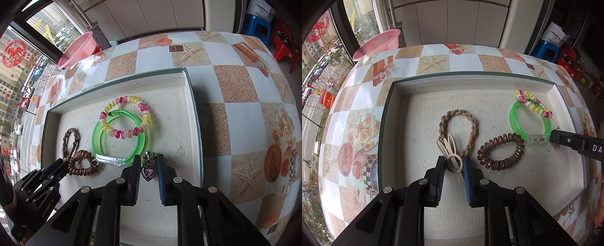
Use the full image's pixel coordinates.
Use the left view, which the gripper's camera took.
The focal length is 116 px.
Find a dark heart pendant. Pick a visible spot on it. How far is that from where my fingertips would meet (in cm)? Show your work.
Where the fingertips would meet: at (149, 161), depth ≈ 12.9 cm
Dark heart pendant: at (148, 171), depth ≈ 12.3 cm
Forward = object depth - fingertip depth = 12.3 - 12.9 = -0.6 cm
Right of the fingertips ≈ 0.0 cm
Down from the fingertips ≈ 1.0 cm
Straight-line distance = √(forward² + right² + down²) = √((-0.6)² + 0.0² + 1.0²) = 1.2 cm
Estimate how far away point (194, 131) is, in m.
0.113
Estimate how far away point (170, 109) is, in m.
0.142
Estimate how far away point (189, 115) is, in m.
0.133
